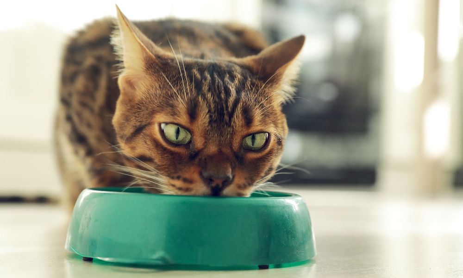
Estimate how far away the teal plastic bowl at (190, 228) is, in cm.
53.1
